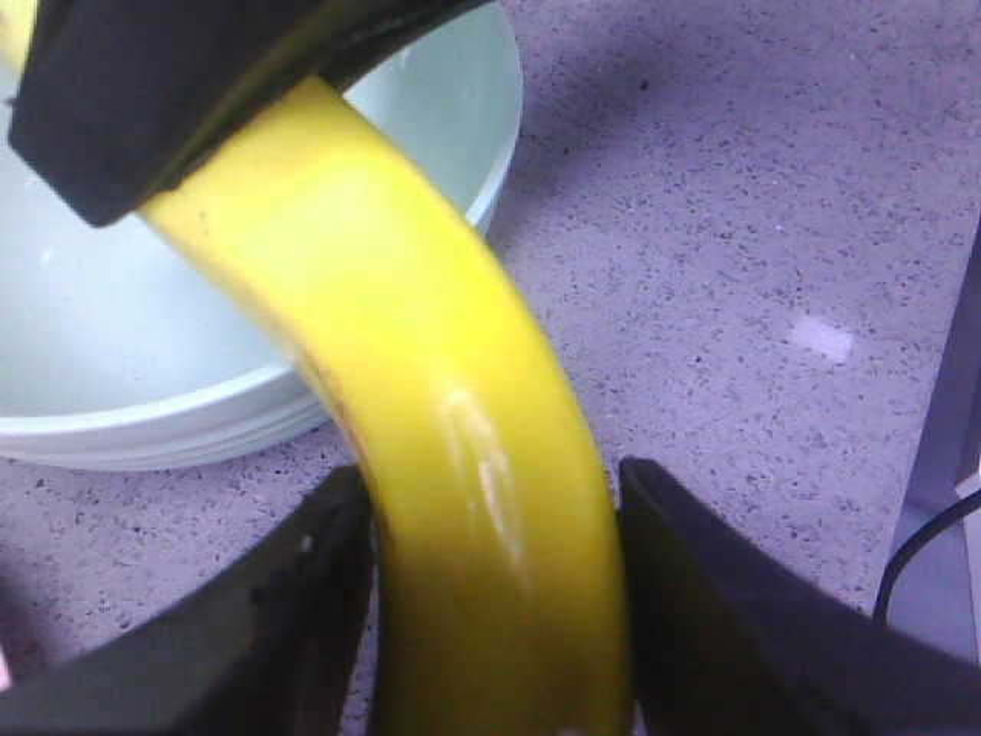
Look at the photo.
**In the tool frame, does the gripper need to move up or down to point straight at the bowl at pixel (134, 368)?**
Move down.

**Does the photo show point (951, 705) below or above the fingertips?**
Point (951, 705) appears below the fingertips in the photo.

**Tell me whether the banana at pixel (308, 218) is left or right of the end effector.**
Confirmed: left.

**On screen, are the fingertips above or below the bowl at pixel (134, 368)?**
The fingertips appear below the bowl at pixel (134, 368) in the photo.

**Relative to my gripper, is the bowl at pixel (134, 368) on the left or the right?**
Left, I think.

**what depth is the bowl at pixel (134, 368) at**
24.3 centimeters from the camera.

